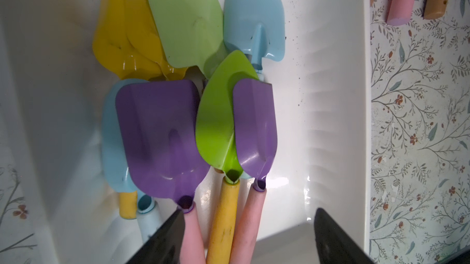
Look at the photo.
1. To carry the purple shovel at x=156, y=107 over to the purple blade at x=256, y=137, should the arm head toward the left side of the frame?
no
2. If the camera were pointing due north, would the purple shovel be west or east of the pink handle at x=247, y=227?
west
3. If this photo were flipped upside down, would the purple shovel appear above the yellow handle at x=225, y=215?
no
